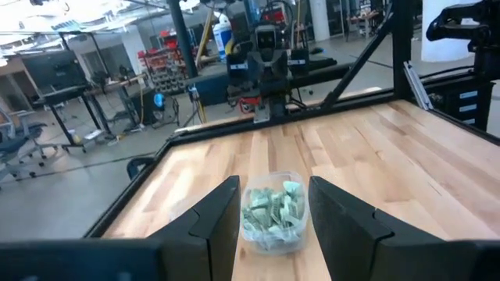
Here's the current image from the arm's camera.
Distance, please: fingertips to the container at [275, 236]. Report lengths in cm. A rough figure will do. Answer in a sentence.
That's about 22cm.
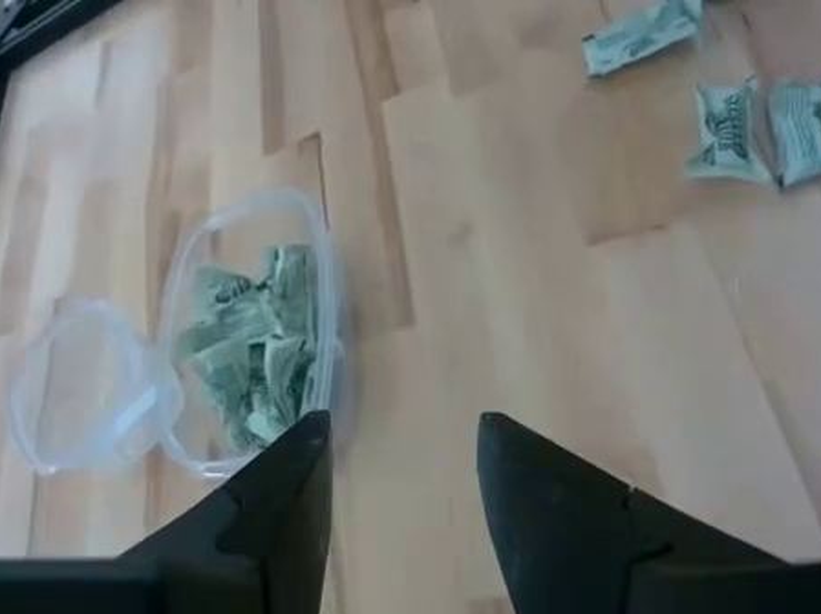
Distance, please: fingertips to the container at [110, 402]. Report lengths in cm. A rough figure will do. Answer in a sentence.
That's about 32cm.
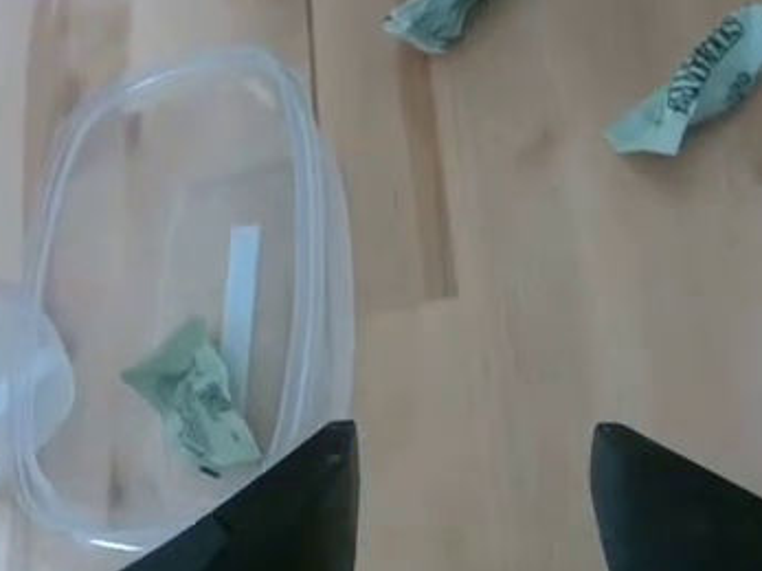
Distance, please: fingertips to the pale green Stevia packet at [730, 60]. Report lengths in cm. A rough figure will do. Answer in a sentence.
That's about 15cm.
